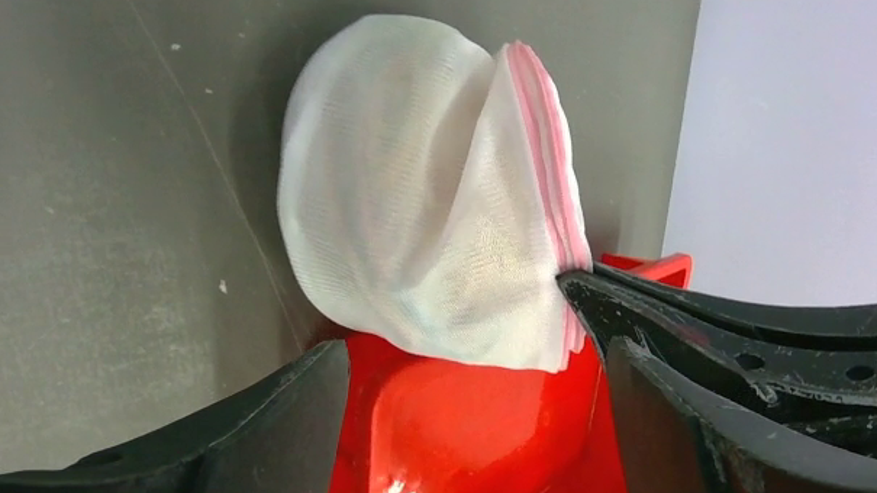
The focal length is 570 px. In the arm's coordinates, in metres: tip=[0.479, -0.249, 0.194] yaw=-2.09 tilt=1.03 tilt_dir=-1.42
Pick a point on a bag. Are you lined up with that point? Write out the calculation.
Bag: pixel (429, 200)
Spot straight below the gripper: (177, 254)
Error right in the picture ~ 0.064 m
Error up in the picture ~ 0.024 m
Picture right, in the arm's axes = (cos(yaw), sin(yaw)) = (cos(-2.09), sin(-2.09)) = (-0.496, -0.868)
Picture up, in the arm's axes = (-sin(yaw), cos(yaw)) = (0.868, -0.496)
Move = error right * picture right + error up * picture up = 0.064 * (-0.496, -0.868) + 0.024 * (0.868, -0.496) = (-0.011, -0.067) m
New position = tip + move = (0.479, -0.249) + (-0.011, -0.067) = (0.468, -0.316) m
Length of the move = sqrt((-0.011)**2 + (-0.067)**2) = 0.068 m
Lined up (within 0.02 m)? 0.068 >= 0.02, so no
